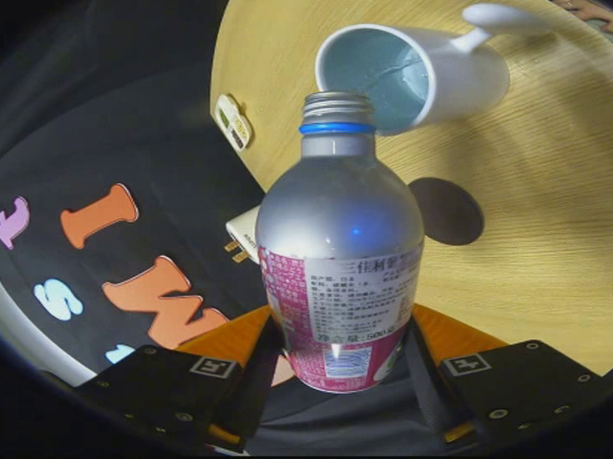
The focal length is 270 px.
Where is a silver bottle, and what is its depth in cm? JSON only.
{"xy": [337, 234], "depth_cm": 8.1}
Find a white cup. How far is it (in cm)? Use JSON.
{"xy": [412, 72], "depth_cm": 15.0}
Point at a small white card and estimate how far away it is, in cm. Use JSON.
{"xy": [233, 122], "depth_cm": 46.3}
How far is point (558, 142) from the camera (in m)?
0.12
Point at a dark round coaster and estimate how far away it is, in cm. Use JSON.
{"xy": [450, 211], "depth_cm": 23.6}
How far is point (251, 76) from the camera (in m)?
0.35
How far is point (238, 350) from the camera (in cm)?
8.9
